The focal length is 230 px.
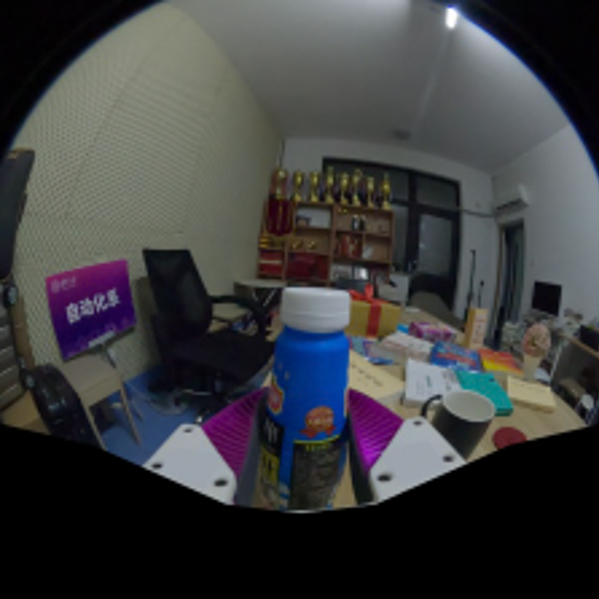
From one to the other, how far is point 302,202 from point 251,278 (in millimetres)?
1289

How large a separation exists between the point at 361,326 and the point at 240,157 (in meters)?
2.319

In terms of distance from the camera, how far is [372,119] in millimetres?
2323

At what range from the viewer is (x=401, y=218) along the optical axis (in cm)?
323.5

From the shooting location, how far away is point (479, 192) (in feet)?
9.317

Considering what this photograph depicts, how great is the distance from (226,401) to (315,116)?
3.404 meters

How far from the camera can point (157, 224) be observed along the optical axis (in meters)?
1.321

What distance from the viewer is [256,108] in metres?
2.089

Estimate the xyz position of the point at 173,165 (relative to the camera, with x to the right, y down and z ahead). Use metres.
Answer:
(-0.903, -0.956, 1.282)

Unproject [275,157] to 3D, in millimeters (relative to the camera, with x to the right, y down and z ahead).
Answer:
(-375, -2169, 3093)

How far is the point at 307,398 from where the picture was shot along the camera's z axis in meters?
0.098

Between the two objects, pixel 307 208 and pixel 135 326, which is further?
pixel 307 208

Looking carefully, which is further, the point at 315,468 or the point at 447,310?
the point at 447,310

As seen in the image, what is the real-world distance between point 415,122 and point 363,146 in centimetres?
109.8

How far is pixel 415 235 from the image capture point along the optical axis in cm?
323.8

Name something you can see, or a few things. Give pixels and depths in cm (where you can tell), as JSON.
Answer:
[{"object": "table", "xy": [525, 409]}, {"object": "white cup", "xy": [463, 417], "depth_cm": 19.0}]

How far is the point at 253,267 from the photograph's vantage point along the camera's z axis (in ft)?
10.591

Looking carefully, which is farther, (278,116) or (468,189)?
(468,189)
